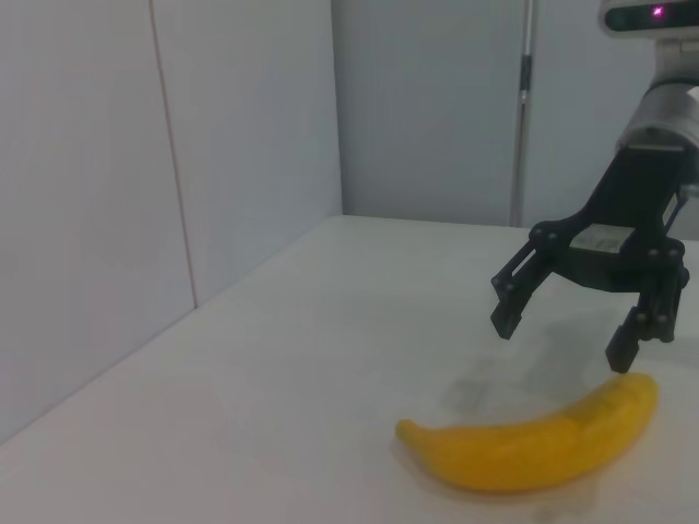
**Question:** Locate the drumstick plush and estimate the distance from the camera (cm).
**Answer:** can't see any drumstick plush

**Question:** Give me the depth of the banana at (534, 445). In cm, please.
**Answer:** around 39.4 centimeters

